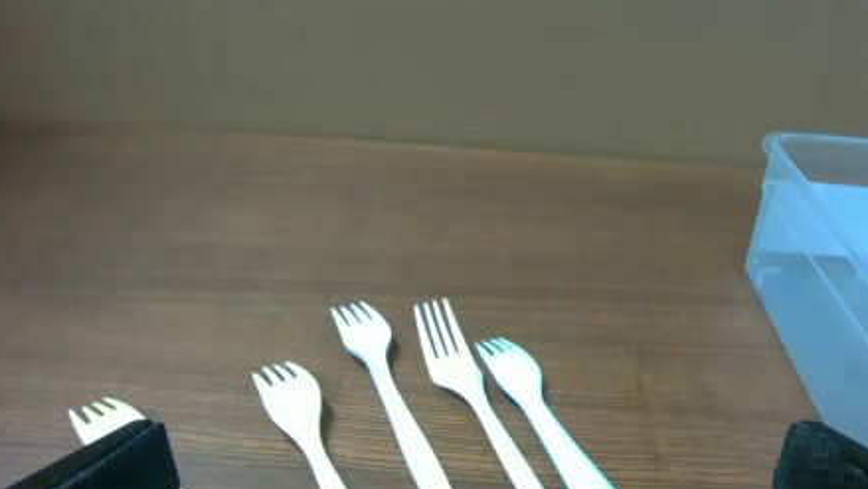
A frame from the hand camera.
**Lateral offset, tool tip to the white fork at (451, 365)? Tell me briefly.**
1.6 cm to the left or so.

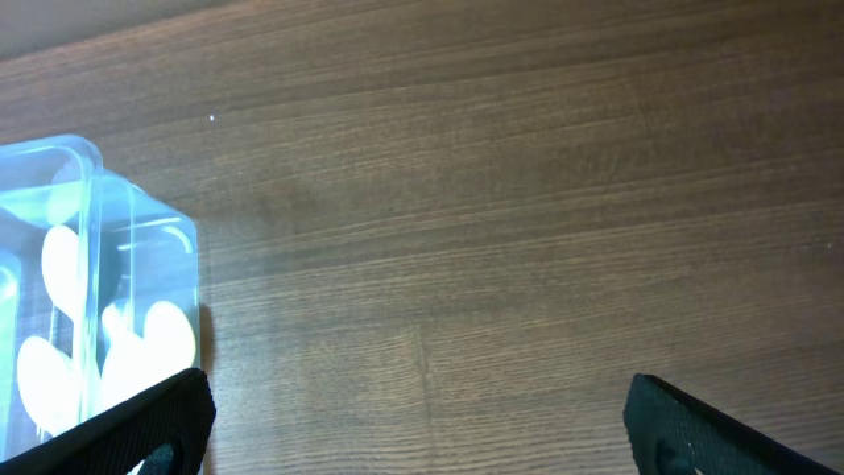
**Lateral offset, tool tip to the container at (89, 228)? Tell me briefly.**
15.6 cm to the left or so.

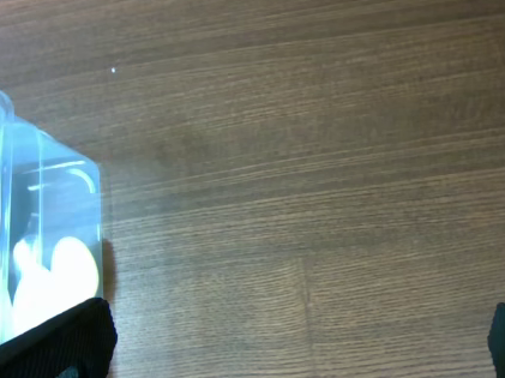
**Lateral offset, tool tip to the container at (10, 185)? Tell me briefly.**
15.5 cm to the left or so.

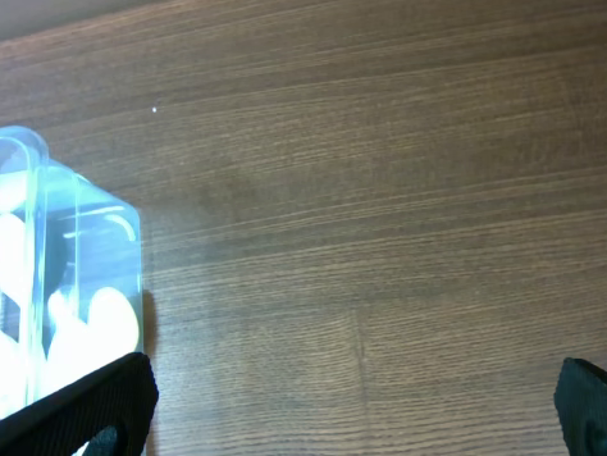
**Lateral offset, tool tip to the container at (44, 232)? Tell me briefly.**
15.4 cm to the left or so.

